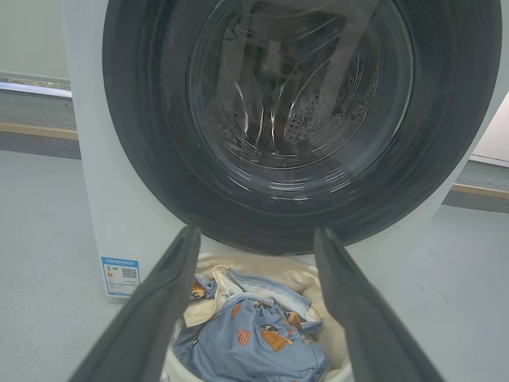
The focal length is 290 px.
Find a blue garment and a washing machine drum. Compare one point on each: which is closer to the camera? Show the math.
Blue garment: pixel (244, 351), depth ~ 37.9 cm
Washing machine drum: pixel (298, 106), depth ~ 44.1 cm
Compare the depths: 37.9 < 44.1
Closer to the camera: blue garment
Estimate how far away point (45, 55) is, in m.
1.085
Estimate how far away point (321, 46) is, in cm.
39.1
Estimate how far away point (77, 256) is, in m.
0.716
